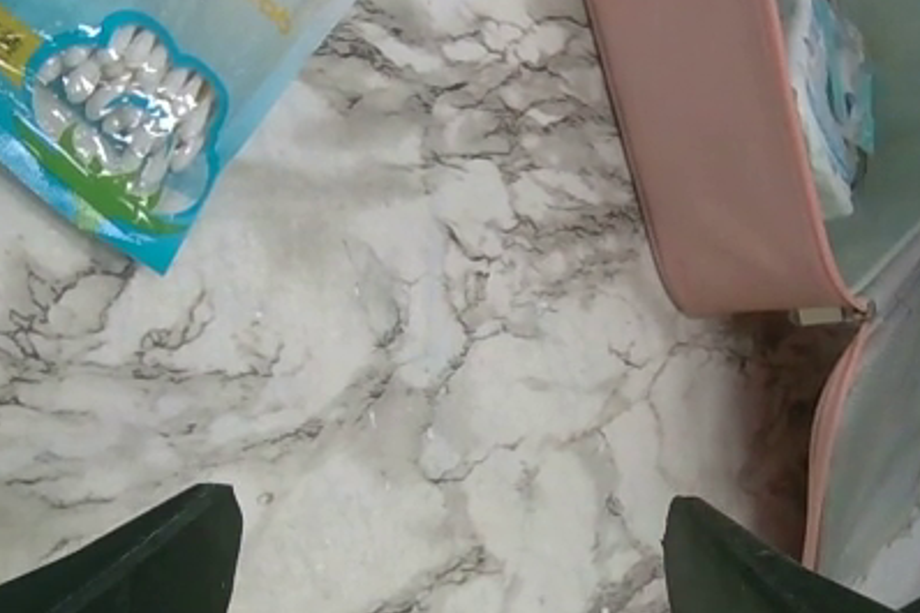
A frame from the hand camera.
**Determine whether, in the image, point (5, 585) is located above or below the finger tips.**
In the image, point (5, 585) is below the finger tips.

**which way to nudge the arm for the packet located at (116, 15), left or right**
Left, that's it.

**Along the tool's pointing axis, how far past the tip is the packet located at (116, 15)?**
About 16.0 cm, forward only.

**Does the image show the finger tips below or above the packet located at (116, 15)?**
In the image, the finger tips are below the packet located at (116, 15).

